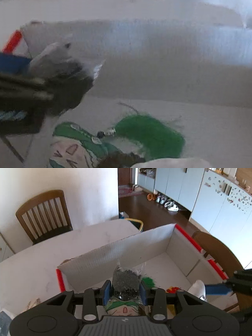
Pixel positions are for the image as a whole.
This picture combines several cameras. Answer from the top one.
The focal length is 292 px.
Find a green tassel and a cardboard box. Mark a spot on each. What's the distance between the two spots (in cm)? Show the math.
Green tassel: pixel (151, 132), depth ≈ 30.9 cm
Cardboard box: pixel (157, 46), depth ≈ 27.7 cm
Gap across the image ≈ 8.5 cm
Depth gap = 30.9 − 27.7 = 3.2 cm
Total distance = √(gap across the image² + depth gap²) = √(8.5² + 3.2²) = 9.1 cm
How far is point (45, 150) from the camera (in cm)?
30.8
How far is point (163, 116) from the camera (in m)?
0.33
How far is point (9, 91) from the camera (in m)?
0.11
